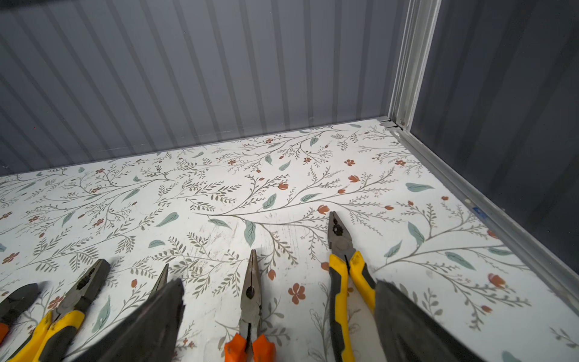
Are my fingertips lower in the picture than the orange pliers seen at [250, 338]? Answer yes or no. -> no
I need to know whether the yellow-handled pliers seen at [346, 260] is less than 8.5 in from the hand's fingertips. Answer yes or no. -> yes
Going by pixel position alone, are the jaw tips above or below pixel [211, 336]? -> above
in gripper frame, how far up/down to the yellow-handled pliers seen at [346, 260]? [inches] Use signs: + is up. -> -2.7
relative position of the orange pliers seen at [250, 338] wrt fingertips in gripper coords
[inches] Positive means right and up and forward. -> (-1.0, -3.7, +1.2)
